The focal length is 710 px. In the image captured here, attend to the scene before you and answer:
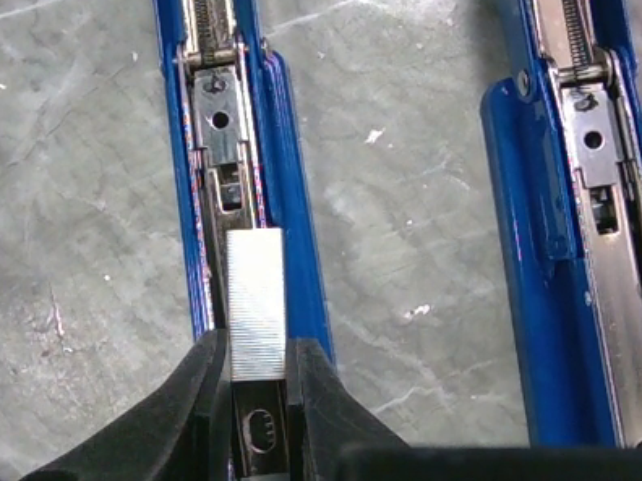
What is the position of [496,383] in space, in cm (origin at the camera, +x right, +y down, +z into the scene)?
(4.5, 3.7, 18.1)

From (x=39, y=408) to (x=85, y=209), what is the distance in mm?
55

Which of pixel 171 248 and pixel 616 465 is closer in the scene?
pixel 616 465

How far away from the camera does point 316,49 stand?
0.188 m

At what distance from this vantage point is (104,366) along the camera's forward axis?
7.28 inches

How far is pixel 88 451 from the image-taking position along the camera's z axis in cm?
8.4

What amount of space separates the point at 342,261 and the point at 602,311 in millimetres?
64

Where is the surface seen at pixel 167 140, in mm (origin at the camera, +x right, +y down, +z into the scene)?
(-41, -27, 188)

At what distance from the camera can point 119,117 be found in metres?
0.188

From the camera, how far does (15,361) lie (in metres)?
0.186

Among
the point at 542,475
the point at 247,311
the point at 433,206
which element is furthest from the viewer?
the point at 433,206

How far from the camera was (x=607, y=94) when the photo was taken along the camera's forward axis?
160 millimetres

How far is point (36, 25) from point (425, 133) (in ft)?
0.360

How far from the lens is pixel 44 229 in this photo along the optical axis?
188mm

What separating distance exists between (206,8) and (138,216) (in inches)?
2.24

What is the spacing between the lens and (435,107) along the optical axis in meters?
0.186

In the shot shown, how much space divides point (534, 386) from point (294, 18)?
11.3cm

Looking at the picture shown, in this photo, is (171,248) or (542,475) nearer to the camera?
(542,475)

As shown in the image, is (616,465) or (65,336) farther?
(65,336)

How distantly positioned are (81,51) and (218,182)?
0.063 meters

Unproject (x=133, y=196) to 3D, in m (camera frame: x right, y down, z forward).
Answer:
(-0.050, -0.012, 0.187)

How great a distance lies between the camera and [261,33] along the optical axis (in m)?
0.188

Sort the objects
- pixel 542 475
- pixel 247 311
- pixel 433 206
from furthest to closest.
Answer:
pixel 433 206 > pixel 247 311 > pixel 542 475
